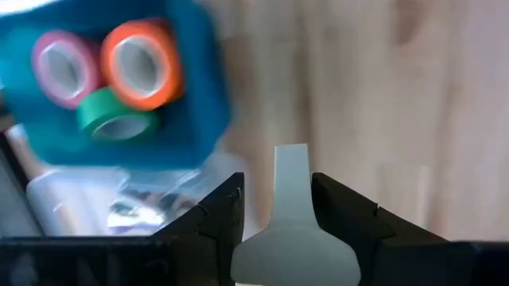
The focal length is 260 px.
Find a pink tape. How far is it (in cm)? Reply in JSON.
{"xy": [64, 56], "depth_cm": 21.1}
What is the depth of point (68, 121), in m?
0.26
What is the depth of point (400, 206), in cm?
22.1
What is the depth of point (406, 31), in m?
0.17
